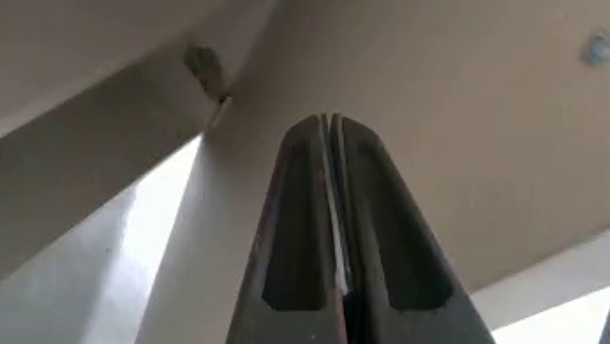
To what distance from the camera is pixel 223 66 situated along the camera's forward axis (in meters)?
0.629

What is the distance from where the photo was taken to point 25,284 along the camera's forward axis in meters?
0.656

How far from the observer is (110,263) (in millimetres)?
713

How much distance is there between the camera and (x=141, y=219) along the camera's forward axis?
0.763 meters

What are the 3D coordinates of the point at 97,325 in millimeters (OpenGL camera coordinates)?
(-247, -182, -672)

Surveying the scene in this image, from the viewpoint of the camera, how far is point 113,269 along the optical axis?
712mm

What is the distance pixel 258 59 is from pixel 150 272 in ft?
1.082

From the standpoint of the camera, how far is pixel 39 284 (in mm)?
659

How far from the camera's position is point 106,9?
0.400 m

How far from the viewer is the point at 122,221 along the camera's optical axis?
747mm

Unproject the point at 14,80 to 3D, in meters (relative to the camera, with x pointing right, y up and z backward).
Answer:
(-0.176, 0.056, -0.339)

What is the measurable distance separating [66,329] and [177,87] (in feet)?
1.014

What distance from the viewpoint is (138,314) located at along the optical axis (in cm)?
70.4

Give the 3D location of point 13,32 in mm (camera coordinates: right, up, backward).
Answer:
(-185, 88, -353)

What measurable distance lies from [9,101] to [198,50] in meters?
0.317
